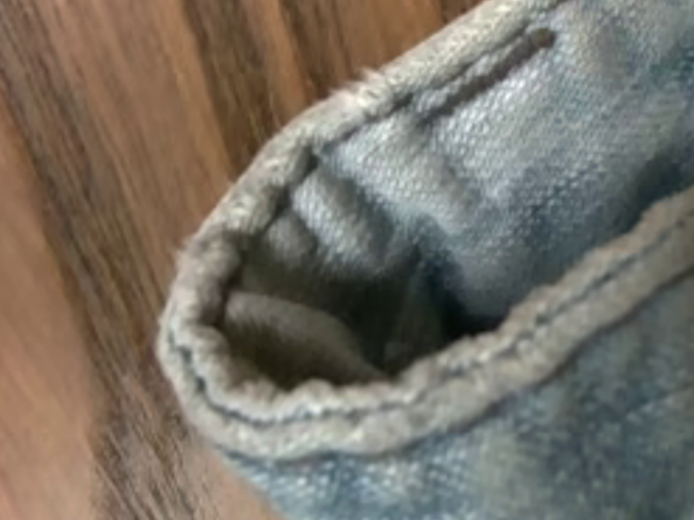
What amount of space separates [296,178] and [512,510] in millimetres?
31

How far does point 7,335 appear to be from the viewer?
0.092m

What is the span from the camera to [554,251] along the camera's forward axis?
7.5 centimetres

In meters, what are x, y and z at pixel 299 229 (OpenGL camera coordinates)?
(-0.003, 0.003, -0.075)

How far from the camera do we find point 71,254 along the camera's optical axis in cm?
8.7

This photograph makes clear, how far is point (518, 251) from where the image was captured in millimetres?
76

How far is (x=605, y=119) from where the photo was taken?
0.232 feet

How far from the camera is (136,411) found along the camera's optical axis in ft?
0.312

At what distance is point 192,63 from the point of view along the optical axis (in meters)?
0.079

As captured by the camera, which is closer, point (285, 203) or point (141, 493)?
point (285, 203)

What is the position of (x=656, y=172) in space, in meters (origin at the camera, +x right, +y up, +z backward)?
(0.025, 0.007, -0.072)

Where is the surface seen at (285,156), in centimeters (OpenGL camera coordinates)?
(-0.5, 0.9, -7.8)

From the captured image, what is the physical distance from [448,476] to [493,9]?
0.118 ft

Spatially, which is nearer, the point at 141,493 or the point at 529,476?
the point at 529,476

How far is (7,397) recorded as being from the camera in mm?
95

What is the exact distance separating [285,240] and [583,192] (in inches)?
0.96

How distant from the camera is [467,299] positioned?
7.8 centimetres

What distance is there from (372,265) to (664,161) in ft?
0.084
